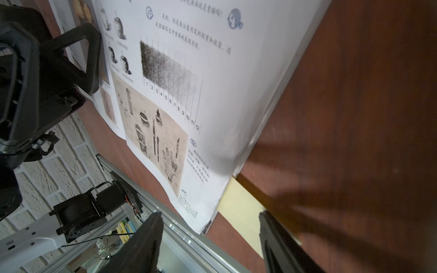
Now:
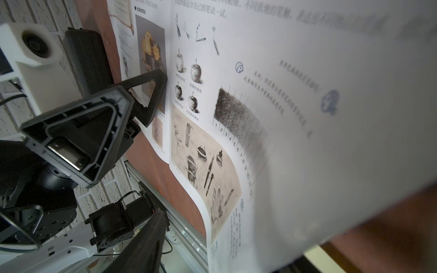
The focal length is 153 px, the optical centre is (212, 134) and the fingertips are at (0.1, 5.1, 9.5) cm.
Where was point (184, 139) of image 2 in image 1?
[128, 106]
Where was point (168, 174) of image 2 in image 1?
[128, 152]
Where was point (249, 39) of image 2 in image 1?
out of view
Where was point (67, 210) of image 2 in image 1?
[5, 191]
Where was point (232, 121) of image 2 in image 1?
[158, 75]
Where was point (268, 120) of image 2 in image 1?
[187, 58]
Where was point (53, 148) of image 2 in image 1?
out of view
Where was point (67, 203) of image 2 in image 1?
[5, 185]
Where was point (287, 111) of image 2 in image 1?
[200, 43]
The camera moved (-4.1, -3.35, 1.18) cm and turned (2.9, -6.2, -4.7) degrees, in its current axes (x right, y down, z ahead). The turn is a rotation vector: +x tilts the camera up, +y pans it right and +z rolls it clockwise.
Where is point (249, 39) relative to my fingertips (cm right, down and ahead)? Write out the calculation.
Match in image 1: out of view, so can't triangulate
Depth by eye ≈ 8.9 cm
Right of the camera ≈ 2.1 cm
Down from the camera ≈ -5.1 cm
Offset = (right, down, depth) - fingertips = (2.1, -5.1, 8.9) - (0.1, 5.1, 9.5) = (2.0, -10.2, -0.6) cm
Between the fingers? no
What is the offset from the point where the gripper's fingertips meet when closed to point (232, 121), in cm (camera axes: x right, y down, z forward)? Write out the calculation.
Match in image 1: (158, 75)
Lens distortion: small
With the camera's turn undone = (158, 75) rotated by (-2.9, 6.2, 4.7) degrees = (181, 82)
Disparity in x = 181 - 232 = -51 px
Pixels from centre = 181 - 212 = -31 px
Depth = (focal length * move right - pixels from centre * move ahead) / disparity = (153 * (-4.1) - (-31) * 1.18) / (-51) = (-627.3 - (-36.58)) / (-51) = -590.72 / (-51) = 11.6 cm
Right of the camera = (x - centre x) * depth / focal length = (232 - 212) * 11.6 / 153 = 1.5 cm
Down from the camera = (y - centre y) * depth / focal length = (121 - 134) * 11.6 / 153 = -1.0 cm
Offset = (right, down, depth) - fingertips = (1.5, -1.0, 11.6) - (0.1, 5.1, 9.5) = (1.4, -6.1, 2.1) cm
Between the fingers? no
